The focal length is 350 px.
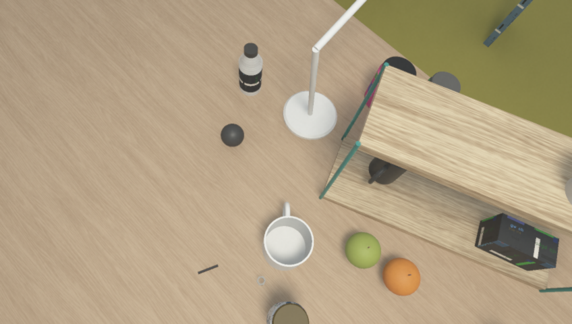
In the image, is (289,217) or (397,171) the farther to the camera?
(397,171)

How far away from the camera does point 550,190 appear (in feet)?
1.660

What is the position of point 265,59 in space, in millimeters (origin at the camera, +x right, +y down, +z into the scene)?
(-53, -263, 883)

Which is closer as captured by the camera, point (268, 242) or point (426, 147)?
point (426, 147)

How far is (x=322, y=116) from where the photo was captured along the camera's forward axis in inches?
32.09

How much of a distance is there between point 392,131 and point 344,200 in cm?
26.3

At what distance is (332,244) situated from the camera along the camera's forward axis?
72.2 cm

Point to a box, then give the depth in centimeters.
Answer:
(517, 242), 66.9 centimeters

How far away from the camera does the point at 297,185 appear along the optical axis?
2.500 ft

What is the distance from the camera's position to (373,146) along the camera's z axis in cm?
50.2

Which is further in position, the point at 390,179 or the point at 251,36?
the point at 251,36

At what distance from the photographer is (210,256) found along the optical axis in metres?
0.686

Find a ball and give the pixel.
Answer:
(232, 135)

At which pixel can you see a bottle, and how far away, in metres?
(250, 70), 0.747 metres

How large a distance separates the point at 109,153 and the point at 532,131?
0.795 metres

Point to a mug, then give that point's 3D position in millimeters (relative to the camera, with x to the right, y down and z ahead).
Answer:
(287, 241), at (3, 164, 709)

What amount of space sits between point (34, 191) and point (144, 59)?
37.9 centimetres

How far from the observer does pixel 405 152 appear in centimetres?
50.4

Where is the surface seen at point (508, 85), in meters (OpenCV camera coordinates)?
(1.305, -0.448, 2.021)

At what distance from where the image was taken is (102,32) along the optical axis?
2.826 ft

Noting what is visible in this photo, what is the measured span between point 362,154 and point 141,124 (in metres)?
0.504
